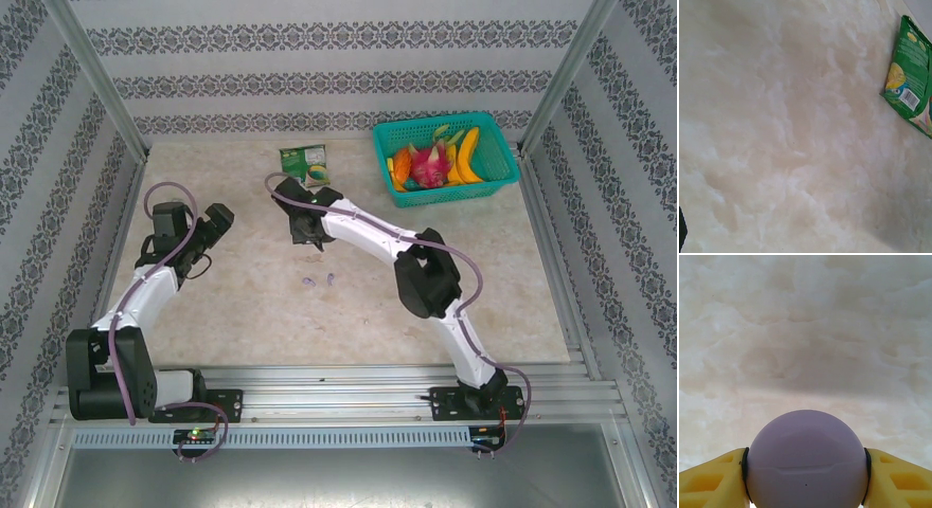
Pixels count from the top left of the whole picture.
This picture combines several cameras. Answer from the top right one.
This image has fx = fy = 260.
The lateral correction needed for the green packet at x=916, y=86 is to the right.
